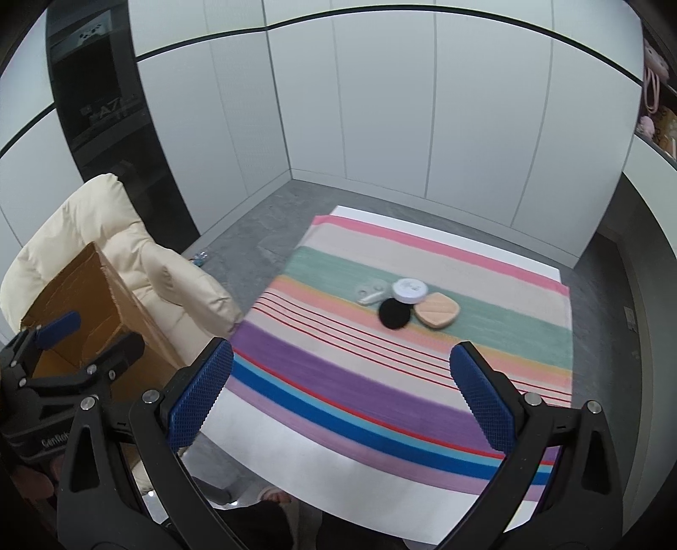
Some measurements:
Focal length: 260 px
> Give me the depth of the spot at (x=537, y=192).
87 centimeters.
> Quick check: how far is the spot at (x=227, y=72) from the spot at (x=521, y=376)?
150 centimeters.
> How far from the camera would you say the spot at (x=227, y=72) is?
91 centimeters.
